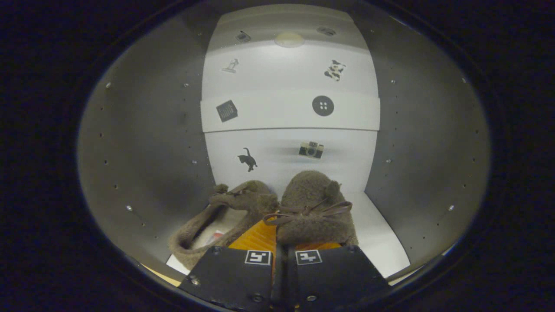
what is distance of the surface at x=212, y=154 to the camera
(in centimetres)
28.0cm

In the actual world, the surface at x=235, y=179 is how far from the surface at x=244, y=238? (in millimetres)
226mm

